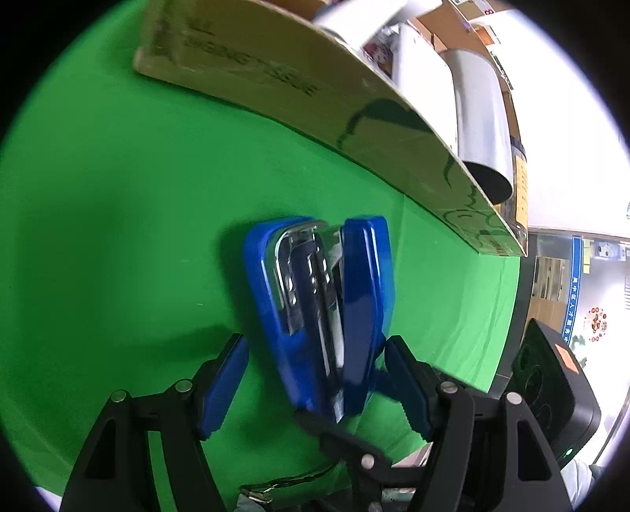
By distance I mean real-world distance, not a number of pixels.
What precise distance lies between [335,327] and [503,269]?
18.29 inches

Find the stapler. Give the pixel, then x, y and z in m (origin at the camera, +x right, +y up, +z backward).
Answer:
(326,307), at (0.006, -0.017, -0.107)

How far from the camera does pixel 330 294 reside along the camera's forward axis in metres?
0.107

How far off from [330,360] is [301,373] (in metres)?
0.016

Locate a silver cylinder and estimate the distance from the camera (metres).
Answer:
(483, 117), 0.129 metres

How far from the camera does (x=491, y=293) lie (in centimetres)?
35.1

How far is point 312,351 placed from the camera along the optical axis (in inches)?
4.33

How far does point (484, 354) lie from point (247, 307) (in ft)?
1.629

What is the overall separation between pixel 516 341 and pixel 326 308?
237.5 centimetres

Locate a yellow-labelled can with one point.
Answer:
(520, 185)

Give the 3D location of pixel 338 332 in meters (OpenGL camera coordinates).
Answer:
(0.012, -0.029, -0.111)

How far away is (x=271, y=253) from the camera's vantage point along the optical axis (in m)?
0.099

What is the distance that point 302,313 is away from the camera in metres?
0.106

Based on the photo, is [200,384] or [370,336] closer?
[200,384]

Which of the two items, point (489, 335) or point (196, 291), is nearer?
point (196, 291)

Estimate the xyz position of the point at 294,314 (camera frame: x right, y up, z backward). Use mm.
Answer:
(-9, -19, -105)

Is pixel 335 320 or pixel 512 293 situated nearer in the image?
pixel 335 320

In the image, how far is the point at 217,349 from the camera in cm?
12.0

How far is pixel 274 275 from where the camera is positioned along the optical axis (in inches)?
3.94

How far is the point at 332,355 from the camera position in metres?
0.112

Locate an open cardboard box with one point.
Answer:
[353, 110]
